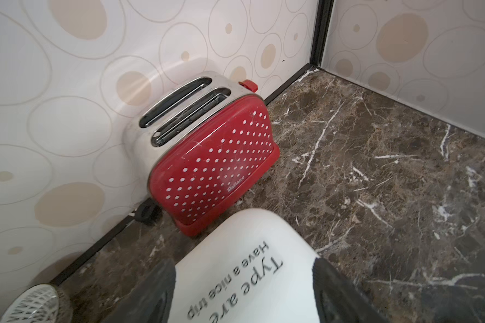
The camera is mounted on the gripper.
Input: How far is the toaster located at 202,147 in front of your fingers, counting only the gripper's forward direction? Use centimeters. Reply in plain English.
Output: Projected onto the approach axis, the distance from the fingertips to the toaster located at 202,147 comes to 19.5 cm.
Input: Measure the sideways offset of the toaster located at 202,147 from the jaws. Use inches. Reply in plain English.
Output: The left/right gap between the gripper fingers and the toaster located at 202,147 measures 2.4 in left.
